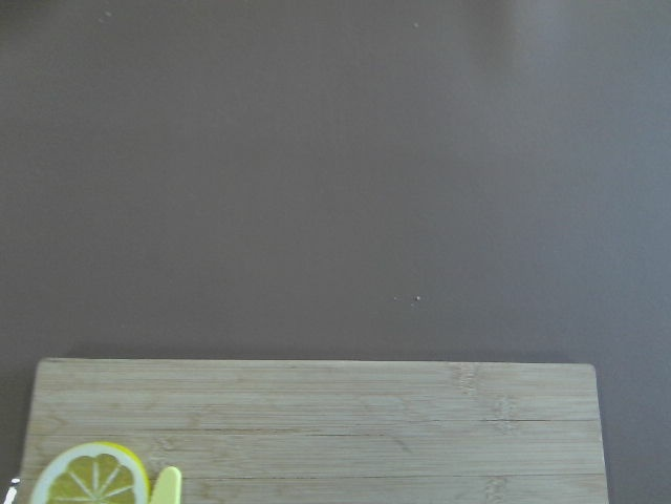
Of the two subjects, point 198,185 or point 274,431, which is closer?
point 274,431

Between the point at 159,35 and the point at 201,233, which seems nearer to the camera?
the point at 201,233

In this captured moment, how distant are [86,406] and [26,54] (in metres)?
0.238

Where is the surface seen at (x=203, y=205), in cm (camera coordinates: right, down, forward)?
(-8.6, -3.2, 31.7)

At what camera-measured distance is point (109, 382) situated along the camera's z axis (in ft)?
0.883

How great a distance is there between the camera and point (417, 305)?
322 millimetres

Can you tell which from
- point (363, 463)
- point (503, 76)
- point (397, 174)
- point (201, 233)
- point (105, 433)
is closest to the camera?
point (105, 433)

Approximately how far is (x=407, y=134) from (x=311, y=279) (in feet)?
0.412

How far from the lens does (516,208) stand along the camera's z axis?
1.132 feet

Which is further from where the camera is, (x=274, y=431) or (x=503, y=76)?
(x=503, y=76)

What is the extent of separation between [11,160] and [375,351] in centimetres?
26.2

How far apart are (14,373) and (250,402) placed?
0.136 meters

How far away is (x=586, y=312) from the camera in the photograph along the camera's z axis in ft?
1.098

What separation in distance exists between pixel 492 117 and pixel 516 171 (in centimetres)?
4.5

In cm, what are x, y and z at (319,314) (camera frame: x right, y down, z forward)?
(-1.1, 3.8, 31.1)

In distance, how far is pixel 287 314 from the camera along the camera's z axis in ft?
1.011

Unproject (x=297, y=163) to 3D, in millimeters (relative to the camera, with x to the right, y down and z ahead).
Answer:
(-26, -62, 332)

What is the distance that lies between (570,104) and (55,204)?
371mm

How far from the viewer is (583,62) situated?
1.256 ft

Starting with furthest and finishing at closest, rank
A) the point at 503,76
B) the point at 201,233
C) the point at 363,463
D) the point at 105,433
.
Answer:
the point at 503,76 > the point at 201,233 > the point at 363,463 > the point at 105,433

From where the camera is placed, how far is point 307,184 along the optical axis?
1.082 ft

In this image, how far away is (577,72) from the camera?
37.9 cm

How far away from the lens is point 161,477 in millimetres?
259
